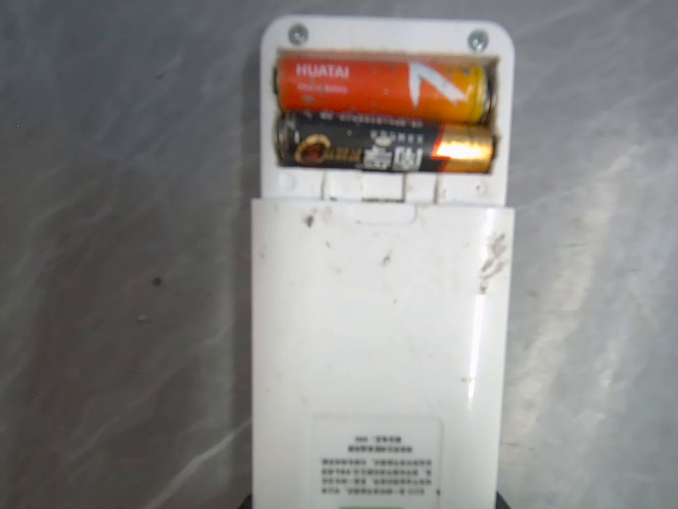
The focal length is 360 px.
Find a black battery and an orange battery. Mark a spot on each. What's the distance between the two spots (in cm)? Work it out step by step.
Black battery: at (318, 139), depth ≈ 7.5 cm
Orange battery: at (408, 88), depth ≈ 7.6 cm
Difference in the image plane ≈ 2.2 cm
Depth difference = 7.6 − 7.5 = 0.1 cm
Straight-line distance = √(difference in the image plane² + depth difference²) = √(2.2² + 0.1²) = 2.2 cm
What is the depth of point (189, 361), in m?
0.097
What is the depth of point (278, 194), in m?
0.074
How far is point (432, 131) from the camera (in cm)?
7.6
